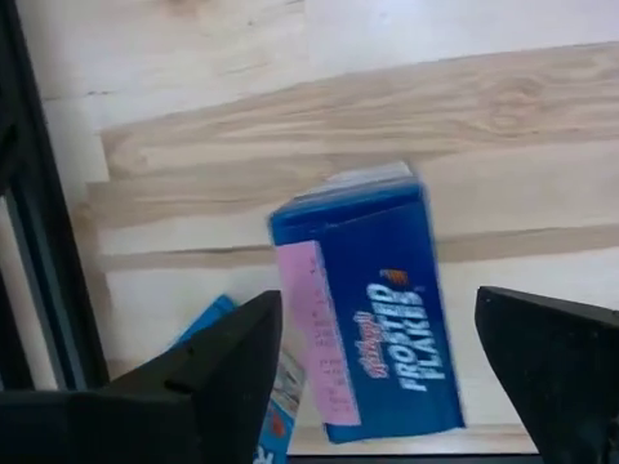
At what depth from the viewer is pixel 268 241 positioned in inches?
9.70

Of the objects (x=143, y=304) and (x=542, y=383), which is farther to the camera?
(x=143, y=304)

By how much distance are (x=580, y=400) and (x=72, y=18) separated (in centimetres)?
28.4

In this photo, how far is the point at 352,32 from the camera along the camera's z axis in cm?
21.1

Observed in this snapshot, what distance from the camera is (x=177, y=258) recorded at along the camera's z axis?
0.855 feet

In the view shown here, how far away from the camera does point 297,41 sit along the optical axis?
0.217 meters

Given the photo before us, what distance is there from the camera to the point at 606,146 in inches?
7.83

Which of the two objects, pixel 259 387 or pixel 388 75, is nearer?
pixel 259 387

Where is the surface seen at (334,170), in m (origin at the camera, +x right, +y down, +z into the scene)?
(0.014, -0.034, 0.229)

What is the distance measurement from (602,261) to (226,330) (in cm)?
21.7

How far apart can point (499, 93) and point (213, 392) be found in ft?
0.655

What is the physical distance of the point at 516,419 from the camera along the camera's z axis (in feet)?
0.798

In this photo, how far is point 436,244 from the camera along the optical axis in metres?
0.227

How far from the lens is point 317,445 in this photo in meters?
0.273

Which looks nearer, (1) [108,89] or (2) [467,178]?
(2) [467,178]

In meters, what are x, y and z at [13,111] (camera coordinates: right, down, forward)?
(-0.153, -0.062, 0.226)

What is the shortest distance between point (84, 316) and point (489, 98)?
27.2 cm
